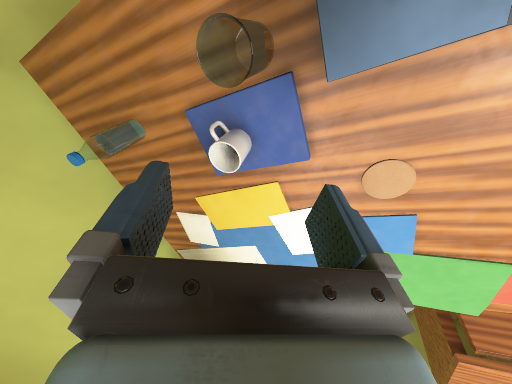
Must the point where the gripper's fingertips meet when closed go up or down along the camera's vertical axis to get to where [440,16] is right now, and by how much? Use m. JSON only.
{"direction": "up", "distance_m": 0.216}

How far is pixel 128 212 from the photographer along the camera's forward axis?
3.12 inches

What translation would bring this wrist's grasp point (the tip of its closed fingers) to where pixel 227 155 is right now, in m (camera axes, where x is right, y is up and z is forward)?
(-0.072, 0.103, 0.415)

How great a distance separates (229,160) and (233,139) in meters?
0.08

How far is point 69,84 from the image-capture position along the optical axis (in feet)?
2.08

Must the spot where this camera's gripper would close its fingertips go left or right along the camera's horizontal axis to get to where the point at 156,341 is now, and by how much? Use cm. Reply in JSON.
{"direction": "left", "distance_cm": 1.8}

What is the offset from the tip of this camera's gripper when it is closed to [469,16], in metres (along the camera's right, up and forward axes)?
(0.259, 0.211, 0.104)

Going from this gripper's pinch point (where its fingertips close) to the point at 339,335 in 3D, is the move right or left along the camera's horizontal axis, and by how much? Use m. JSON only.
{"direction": "right", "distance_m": 0.030}

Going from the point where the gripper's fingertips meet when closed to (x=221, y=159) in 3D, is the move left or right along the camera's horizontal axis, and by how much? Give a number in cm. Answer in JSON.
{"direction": "left", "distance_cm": 8.5}

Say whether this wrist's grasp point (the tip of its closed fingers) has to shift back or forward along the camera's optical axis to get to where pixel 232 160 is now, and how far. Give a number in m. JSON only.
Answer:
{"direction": "forward", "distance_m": 0.409}

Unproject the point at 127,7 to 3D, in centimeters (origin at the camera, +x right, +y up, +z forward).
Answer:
(-29.3, 42.1, 45.3)

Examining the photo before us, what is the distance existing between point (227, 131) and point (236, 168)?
0.337 ft

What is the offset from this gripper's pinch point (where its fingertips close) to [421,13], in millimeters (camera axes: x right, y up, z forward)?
(210, 223, 113)

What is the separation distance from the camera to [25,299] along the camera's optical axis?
667 mm

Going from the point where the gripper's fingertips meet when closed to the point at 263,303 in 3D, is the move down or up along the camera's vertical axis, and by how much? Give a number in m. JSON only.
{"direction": "down", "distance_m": 0.030}

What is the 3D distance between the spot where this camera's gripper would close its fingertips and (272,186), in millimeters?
500

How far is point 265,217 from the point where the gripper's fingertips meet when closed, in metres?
0.60

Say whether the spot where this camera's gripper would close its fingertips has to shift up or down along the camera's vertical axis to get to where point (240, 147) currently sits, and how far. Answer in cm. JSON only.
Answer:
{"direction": "up", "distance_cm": 10.8}

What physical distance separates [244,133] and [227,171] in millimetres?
109

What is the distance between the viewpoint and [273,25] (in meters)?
0.40
